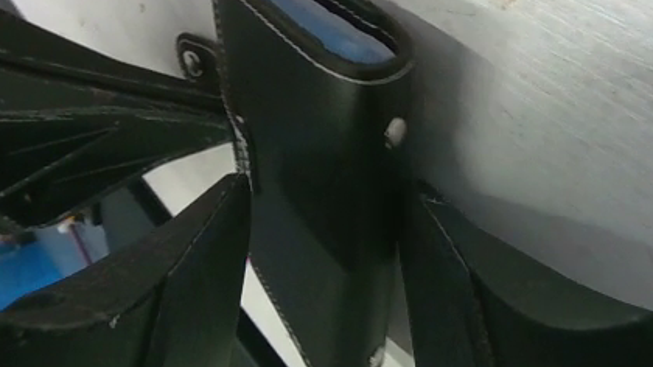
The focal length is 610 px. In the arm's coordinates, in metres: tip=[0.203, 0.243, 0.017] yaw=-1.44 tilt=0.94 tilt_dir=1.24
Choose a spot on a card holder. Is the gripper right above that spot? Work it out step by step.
Card holder: pixel (316, 62)
Where the gripper would land: (323, 191)
Offset right in the image ≈ 0.007 m
Offset up in the image ≈ 0.038 m
Image right, in the arm's axes = (cos(yaw), sin(yaw)) = (cos(-1.44), sin(-1.44)) = (0.130, -0.991)
Image up, in the arm's axes = (-sin(yaw), cos(yaw)) = (0.991, 0.130)
Move = offset right × image right + offset up × image up = 0.007 × (0.130, -0.991) + 0.038 × (0.991, 0.130) = (0.039, -0.002) m
Target = tip + move = (0.203, 0.243) + (0.039, -0.002) = (0.242, 0.241) m
Length of the move = √(0.039² + (-0.002)²) = 0.039 m
Lined up (within 0.02 m)? 0.039 ≥ 0.02, so no
